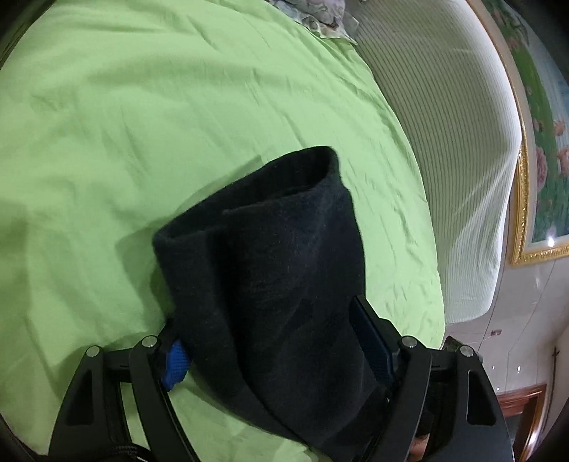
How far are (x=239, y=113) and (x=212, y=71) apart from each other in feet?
0.129

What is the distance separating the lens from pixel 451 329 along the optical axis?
1.141 m

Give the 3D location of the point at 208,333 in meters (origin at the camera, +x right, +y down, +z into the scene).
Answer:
(-0.033, 0.043, 0.088)

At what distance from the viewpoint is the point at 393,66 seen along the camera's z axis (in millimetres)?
317

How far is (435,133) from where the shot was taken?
1.248ft

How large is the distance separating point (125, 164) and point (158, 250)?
45 millimetres

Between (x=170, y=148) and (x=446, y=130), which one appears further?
(x=446, y=130)

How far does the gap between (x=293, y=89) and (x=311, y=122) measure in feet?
0.130

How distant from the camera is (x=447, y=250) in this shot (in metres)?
0.552

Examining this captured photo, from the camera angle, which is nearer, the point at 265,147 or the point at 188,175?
the point at 188,175

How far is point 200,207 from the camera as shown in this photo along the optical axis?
0.102m

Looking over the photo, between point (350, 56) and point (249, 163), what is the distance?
36.8 cm

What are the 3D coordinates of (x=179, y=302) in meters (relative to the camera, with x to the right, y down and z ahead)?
(-0.043, 0.028, 0.084)

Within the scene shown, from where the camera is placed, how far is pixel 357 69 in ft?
1.007

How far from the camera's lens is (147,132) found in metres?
0.087

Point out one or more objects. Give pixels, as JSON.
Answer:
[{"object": "folded dark pants", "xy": [263, 256]}]

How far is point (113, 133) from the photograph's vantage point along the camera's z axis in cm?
7.4

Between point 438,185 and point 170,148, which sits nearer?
point 170,148
